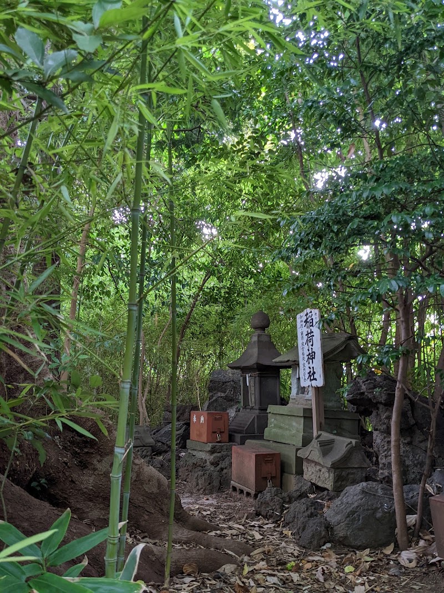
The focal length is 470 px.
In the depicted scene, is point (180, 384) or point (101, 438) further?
point (180, 384)

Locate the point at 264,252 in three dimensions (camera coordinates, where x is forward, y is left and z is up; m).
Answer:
(5.05, -0.45, 0.47)

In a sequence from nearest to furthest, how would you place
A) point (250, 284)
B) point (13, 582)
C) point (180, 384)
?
point (13, 582) < point (250, 284) < point (180, 384)

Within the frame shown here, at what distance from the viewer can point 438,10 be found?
2188mm

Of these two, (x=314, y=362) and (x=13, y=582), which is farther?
(x=314, y=362)

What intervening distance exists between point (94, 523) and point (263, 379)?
138 inches

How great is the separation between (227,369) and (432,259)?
213 inches

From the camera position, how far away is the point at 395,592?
2.54 m

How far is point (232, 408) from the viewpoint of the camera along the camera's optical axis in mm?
6844

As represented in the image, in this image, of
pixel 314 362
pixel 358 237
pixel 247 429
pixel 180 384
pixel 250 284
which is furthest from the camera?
pixel 180 384

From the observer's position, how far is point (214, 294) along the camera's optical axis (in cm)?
755

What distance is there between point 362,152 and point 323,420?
117 inches

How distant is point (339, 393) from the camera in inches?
171

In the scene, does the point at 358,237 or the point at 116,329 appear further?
the point at 116,329

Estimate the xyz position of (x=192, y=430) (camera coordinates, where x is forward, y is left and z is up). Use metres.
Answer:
(6.10, 0.38, -1.73)

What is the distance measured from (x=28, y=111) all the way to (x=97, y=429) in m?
1.65

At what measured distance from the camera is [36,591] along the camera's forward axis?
63 centimetres

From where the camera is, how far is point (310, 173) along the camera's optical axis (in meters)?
4.57

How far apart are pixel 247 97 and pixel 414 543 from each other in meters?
3.49

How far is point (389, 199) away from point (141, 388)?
18.6ft

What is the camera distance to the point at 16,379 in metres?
2.20

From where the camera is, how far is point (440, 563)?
2.80 m

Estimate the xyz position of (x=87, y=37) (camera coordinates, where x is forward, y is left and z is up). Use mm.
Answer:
(558, 159, 305)
